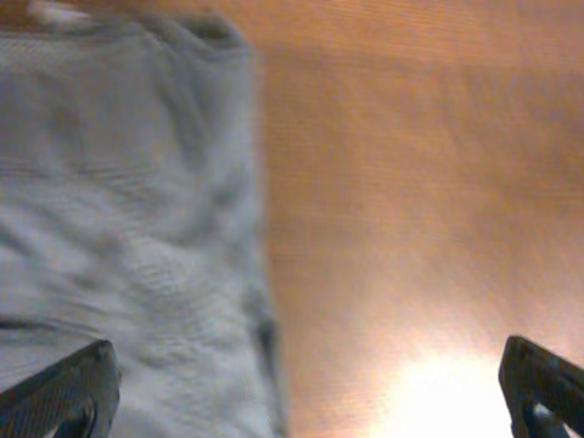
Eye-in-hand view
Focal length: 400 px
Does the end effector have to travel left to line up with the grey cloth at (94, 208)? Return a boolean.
True
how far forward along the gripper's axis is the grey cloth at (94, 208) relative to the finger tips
124mm.
